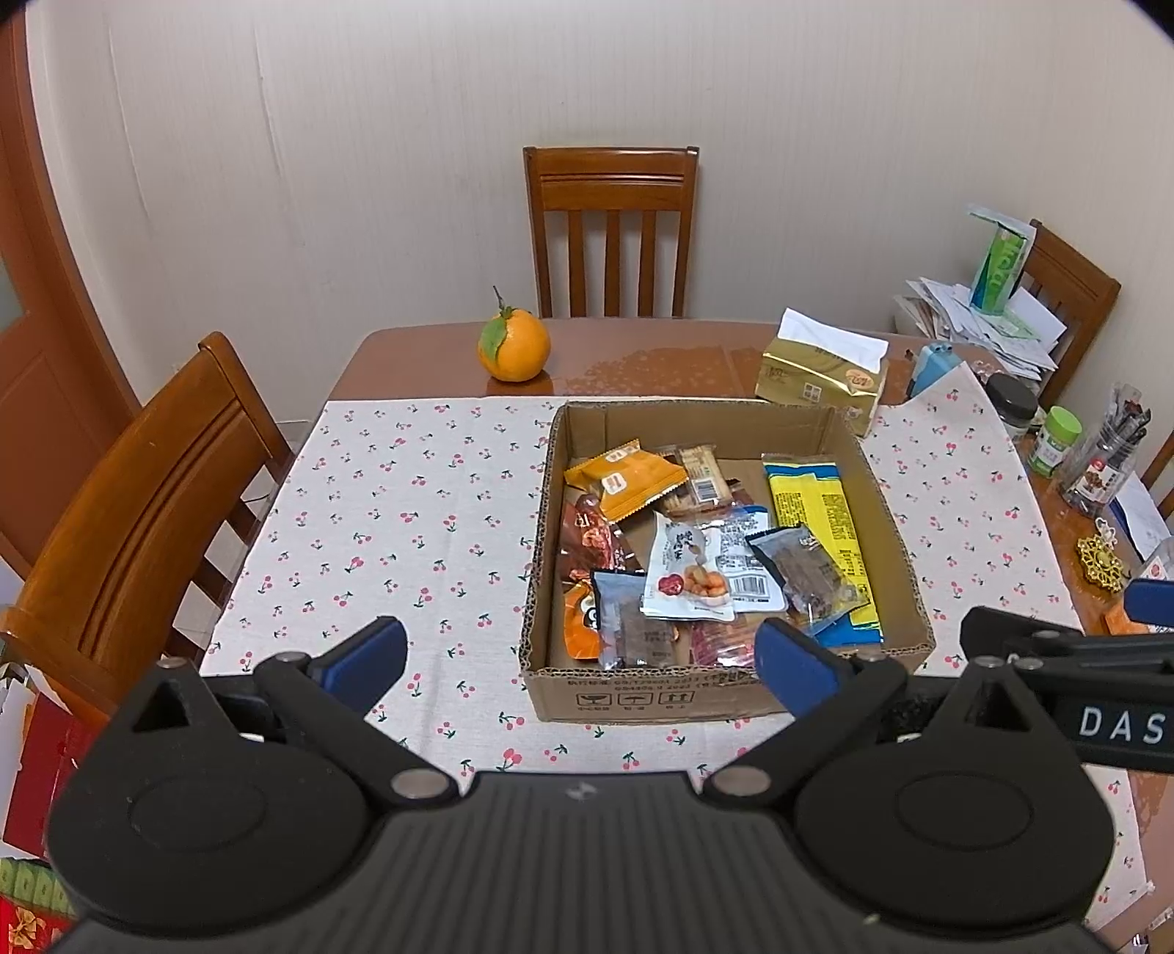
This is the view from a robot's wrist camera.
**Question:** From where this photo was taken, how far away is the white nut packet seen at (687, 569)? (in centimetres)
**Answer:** Approx. 35.4 cm

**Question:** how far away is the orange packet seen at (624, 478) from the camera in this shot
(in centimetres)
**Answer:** Approx. 40.0 cm

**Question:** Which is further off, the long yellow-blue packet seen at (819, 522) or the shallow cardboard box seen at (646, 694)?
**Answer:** The long yellow-blue packet

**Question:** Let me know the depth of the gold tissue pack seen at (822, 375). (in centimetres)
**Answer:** Approx. 49.8 cm

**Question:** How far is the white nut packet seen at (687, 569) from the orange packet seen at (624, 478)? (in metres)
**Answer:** Approx. 0.086 m

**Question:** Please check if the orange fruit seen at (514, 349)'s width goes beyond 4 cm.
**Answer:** Yes

